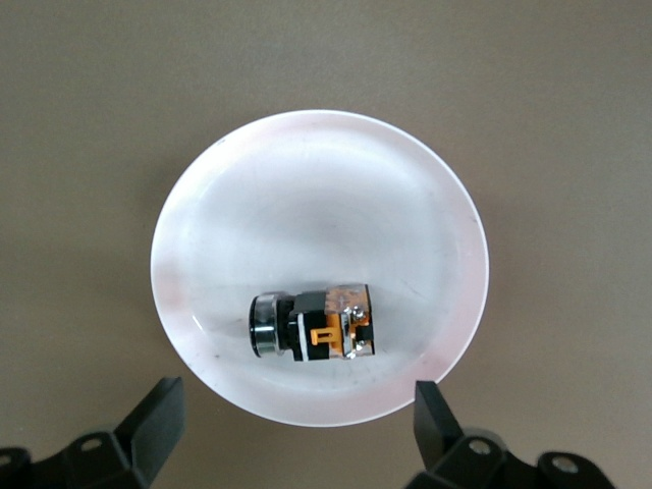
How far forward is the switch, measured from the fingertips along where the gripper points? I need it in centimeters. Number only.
4.3

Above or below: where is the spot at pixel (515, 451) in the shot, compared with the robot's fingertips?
below

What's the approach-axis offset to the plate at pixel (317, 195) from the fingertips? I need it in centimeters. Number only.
6.6

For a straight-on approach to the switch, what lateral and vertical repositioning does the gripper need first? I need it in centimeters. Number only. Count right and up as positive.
(0.4, 1.3)

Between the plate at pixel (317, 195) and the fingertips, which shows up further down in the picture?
the fingertips

